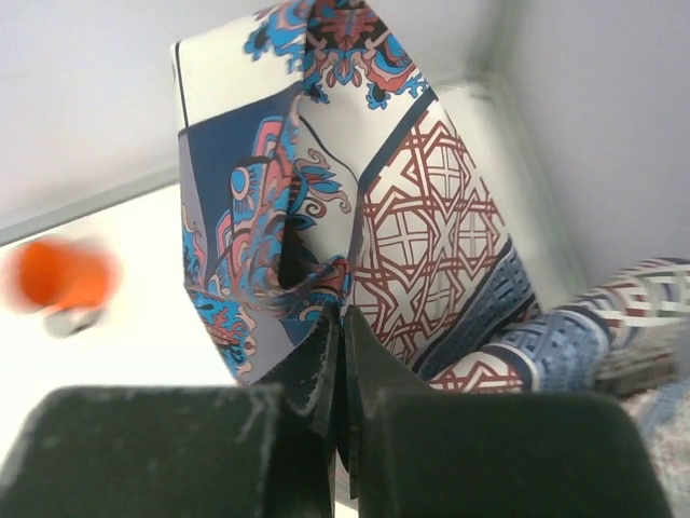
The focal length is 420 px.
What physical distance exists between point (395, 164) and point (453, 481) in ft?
0.458

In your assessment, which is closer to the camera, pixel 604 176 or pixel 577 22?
pixel 577 22

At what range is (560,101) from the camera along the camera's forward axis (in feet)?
1.482

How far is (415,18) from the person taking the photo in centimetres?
43.8

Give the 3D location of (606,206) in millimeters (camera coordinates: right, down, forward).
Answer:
(264, -56, 423)

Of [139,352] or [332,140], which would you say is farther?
[139,352]

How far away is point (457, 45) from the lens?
1.612ft

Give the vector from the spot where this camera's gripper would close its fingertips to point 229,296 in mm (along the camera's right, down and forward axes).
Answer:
(-38, -6, -10)

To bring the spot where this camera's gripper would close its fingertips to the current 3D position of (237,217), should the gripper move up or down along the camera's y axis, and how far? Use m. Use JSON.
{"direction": "up", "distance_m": 0.031}

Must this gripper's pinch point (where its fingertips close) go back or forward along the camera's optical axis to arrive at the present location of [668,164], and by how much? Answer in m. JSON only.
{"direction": "forward", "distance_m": 0.166}

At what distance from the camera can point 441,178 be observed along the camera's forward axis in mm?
169

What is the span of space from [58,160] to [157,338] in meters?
0.259

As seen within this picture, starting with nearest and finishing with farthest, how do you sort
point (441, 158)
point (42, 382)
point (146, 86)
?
point (441, 158) < point (146, 86) < point (42, 382)

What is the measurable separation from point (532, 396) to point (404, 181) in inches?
5.28

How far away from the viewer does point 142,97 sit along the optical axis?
0.441 m

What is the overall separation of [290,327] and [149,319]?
0.512 m

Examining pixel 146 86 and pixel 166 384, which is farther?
pixel 166 384

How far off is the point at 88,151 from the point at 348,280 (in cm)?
51.3

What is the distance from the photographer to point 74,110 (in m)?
0.439

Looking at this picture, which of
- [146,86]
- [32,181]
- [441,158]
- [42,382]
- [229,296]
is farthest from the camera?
[42,382]

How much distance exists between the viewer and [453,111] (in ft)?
1.775

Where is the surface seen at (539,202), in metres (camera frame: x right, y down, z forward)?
(0.229, -0.071, 0.497)

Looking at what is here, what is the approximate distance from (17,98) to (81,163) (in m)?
0.135

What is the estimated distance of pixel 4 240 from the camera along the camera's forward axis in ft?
2.174

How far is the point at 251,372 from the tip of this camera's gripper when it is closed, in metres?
0.040

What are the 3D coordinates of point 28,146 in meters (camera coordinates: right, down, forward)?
(-0.370, -0.135, 0.483)

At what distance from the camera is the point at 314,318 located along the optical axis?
0.451 ft
